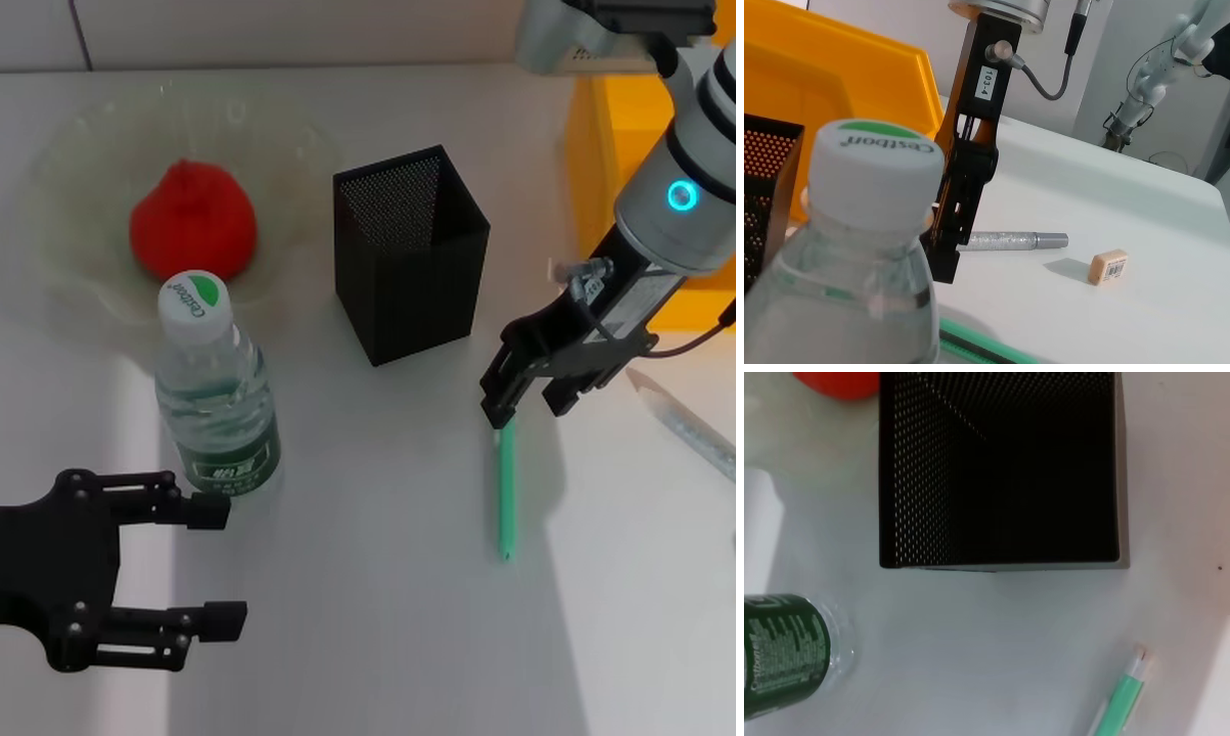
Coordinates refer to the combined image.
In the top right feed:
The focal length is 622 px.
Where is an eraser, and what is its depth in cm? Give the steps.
Position in the image: (1108, 266)
Endpoints: (1088, 273), (1125, 260)
Span in the image = √((1125 − 1088)² + (273 − 260)²) = 39 px
Real span ≈ 3.2 cm
Depth = focal length × real span ÷ span in the image = 622 × 3.2 ÷ 39 = 51.0 cm
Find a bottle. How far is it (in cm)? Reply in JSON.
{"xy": [851, 272], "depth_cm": 15.3}
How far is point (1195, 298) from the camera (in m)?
0.506
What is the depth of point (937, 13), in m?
0.854
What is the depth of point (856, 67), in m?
0.532
